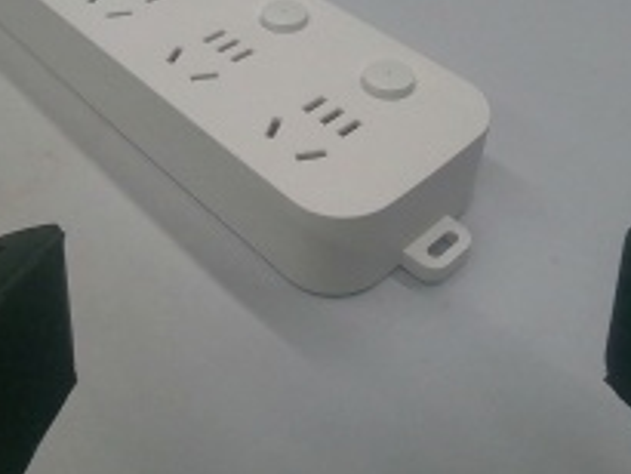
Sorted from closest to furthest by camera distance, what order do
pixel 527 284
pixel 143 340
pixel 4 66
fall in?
pixel 143 340
pixel 527 284
pixel 4 66

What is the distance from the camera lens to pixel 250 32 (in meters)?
0.196

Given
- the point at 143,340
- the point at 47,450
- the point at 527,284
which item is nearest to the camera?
the point at 47,450

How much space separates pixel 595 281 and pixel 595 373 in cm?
2.9

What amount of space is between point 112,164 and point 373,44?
8.7 cm

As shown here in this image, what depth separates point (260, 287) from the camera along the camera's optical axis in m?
0.177

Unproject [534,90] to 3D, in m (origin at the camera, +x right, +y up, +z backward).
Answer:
(0.076, 0.051, -0.239)

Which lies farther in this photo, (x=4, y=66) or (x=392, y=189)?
(x=4, y=66)

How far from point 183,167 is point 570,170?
12.0cm

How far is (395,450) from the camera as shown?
0.152 metres

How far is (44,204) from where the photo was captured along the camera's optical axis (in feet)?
0.620

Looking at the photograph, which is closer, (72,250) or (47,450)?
(47,450)

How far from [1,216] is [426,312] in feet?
0.398

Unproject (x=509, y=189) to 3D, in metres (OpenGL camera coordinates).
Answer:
(0.058, 0.015, -0.207)

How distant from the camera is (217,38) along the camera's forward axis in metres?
0.194

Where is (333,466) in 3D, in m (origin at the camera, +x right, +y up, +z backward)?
(0.004, -0.050, -0.148)

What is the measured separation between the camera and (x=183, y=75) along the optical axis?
0.597ft

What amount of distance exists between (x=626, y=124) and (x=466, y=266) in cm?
8.9

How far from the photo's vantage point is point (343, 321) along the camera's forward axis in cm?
17.2

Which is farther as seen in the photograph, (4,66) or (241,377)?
(4,66)

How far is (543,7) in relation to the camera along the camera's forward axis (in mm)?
273

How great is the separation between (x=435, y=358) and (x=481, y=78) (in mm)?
117

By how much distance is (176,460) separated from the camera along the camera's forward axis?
146 millimetres
